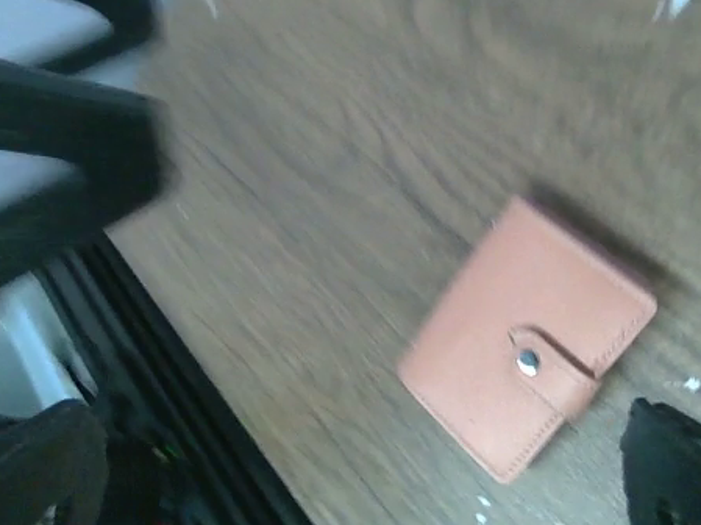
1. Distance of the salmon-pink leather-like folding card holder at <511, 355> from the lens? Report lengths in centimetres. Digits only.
26.2
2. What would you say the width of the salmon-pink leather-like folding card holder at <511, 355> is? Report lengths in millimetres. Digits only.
77
